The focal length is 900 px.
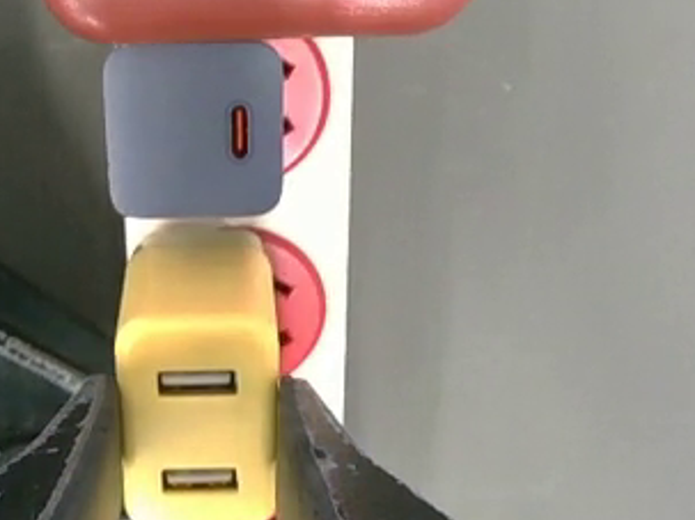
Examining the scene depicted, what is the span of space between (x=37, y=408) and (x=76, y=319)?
7.2 centimetres

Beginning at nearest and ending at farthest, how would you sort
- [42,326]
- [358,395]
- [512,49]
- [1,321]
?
[1,321], [42,326], [512,49], [358,395]

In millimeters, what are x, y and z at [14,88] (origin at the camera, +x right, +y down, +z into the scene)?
(-87, -45, 226)

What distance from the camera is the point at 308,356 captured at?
16.7 centimetres

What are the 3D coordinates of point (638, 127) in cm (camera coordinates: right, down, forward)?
(7.4, -3.4, 24.2)

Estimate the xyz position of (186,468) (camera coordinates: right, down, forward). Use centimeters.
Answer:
(-2.4, 3.1, 13.3)

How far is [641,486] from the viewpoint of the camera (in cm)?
26.8

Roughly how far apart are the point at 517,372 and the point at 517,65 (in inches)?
3.28

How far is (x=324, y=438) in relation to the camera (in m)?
0.113

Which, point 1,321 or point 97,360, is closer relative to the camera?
point 1,321

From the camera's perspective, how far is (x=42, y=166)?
232mm

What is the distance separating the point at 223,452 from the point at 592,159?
147 mm

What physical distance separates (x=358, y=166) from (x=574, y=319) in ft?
0.239

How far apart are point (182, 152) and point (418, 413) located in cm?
14.6

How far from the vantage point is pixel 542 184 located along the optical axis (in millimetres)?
244

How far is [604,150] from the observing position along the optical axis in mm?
243

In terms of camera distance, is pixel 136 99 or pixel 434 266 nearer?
pixel 136 99

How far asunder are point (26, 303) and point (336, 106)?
0.345ft

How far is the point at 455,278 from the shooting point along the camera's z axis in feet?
0.815

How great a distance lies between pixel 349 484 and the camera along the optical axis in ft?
0.321

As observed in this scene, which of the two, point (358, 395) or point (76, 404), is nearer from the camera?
point (76, 404)

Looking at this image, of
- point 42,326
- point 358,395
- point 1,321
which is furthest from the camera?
point 358,395

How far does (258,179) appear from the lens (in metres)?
0.135
